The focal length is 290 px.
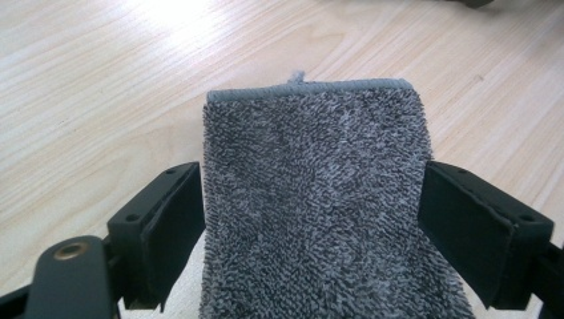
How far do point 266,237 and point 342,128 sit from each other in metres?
0.063

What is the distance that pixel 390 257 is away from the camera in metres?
0.123

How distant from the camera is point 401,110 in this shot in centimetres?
14.3

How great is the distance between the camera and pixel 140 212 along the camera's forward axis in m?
0.068

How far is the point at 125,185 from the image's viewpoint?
0.516ft

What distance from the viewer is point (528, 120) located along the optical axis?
17.3 centimetres

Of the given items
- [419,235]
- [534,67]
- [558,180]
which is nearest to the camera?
[419,235]

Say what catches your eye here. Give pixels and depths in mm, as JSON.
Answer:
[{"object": "cloth", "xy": [313, 186], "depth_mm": 131}]

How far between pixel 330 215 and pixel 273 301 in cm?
4.2

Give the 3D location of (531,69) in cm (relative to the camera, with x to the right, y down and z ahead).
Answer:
(16.5, -6.0, 19.0)

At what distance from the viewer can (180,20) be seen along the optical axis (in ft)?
0.695

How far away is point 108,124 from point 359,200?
0.499ft

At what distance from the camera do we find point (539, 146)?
165 millimetres

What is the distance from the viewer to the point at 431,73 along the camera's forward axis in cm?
18.9

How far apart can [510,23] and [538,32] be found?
19 millimetres

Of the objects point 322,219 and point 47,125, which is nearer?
point 322,219

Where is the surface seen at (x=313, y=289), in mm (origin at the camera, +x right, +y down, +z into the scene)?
(12, 51, 114)
